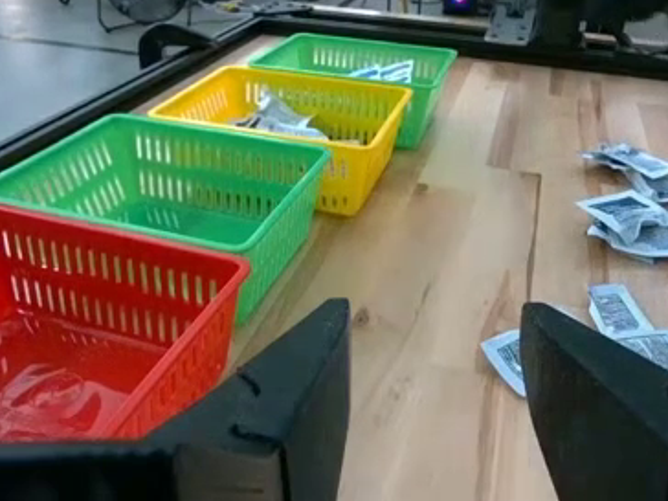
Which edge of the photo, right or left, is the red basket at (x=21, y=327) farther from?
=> Right.
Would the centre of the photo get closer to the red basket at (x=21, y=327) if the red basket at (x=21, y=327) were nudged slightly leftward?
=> No.
